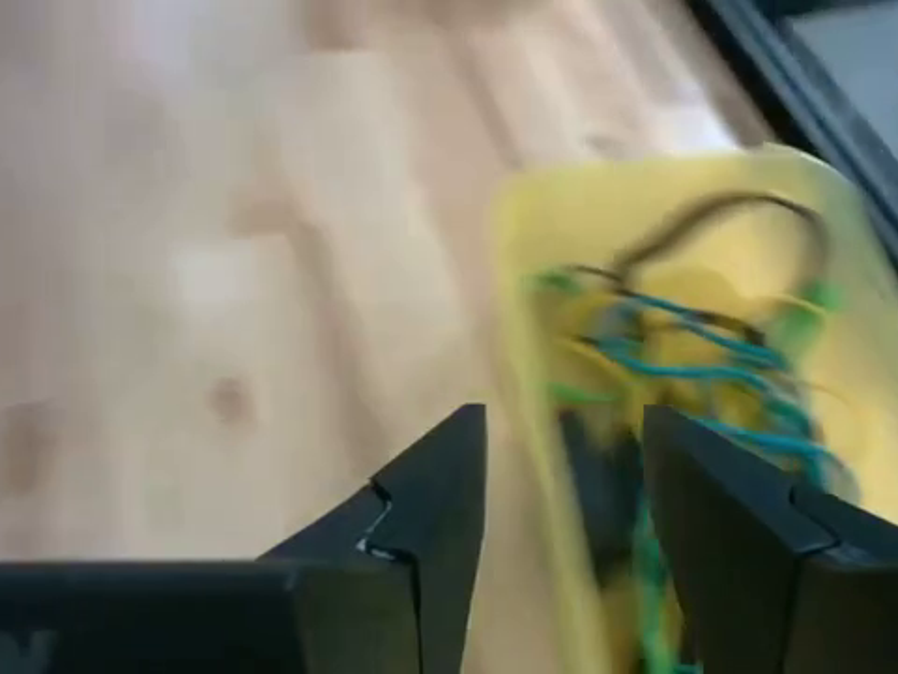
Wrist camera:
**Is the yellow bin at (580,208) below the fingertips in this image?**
no

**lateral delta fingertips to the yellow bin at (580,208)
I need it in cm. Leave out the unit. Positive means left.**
-1.1

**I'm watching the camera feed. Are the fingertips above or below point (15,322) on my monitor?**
below

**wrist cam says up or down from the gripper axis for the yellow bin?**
up

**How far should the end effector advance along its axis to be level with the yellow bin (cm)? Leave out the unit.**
12.0

